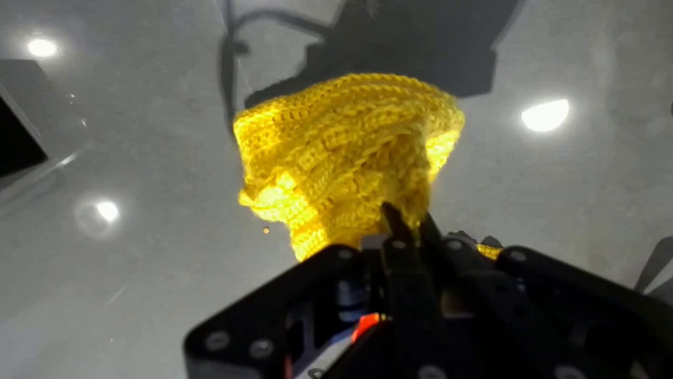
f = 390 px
### At what distance from the camera does point <34, 338> appear, in cm?
44.6cm.

### Farther one, point <396, 293> or point <216, 216>?
Point <216, 216>.

### Checking: how far is point <24, 121> from my camera right now, in cm?
35.6cm.

### What's the range from the camera to point <194, 66>, in cm?
32.7cm.

